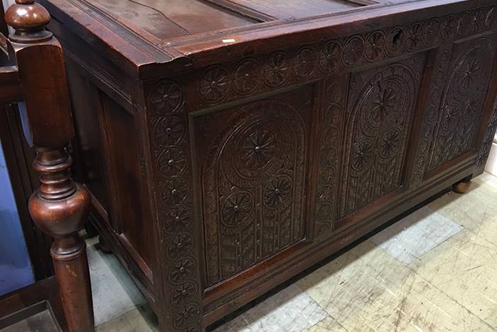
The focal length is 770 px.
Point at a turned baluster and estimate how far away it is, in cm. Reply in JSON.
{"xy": [54, 168], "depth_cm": 144.8}
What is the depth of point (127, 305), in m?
1.950
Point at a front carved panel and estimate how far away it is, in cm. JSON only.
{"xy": [253, 181], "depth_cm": 172.4}
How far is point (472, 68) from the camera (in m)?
2.156
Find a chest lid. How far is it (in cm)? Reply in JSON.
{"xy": [255, 6], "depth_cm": 174.5}
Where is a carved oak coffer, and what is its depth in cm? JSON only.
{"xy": [277, 115], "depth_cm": 168.3}
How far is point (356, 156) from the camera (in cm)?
195.2
